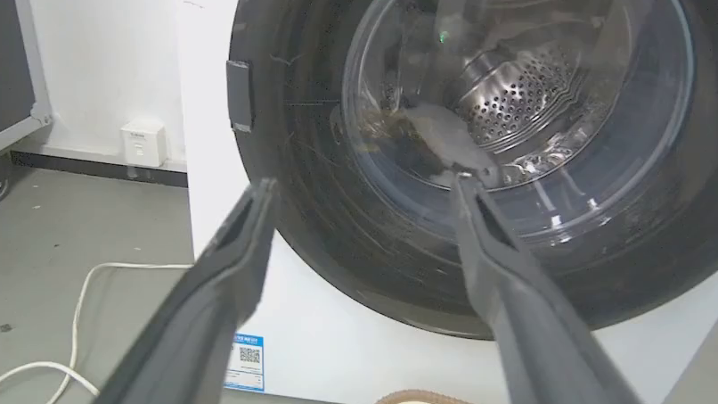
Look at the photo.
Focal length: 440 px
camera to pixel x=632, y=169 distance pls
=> 416 mm
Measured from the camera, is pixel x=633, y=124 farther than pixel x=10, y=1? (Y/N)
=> N
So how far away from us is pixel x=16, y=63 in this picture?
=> 935 mm
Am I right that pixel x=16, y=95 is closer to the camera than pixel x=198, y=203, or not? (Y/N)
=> N
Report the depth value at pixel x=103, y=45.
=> 966 mm
